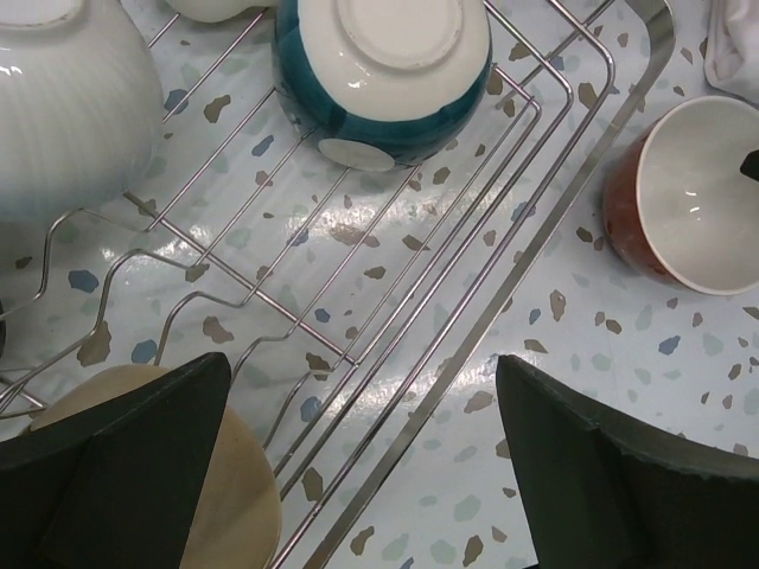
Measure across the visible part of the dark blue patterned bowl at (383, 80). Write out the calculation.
Real span ≈ 10.5 cm
Edges: (275, 85), (485, 85)
Span in the image = 485 − 275 = 210 px
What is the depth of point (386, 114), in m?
0.209
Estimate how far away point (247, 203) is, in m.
0.270
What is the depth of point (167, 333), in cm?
26.2
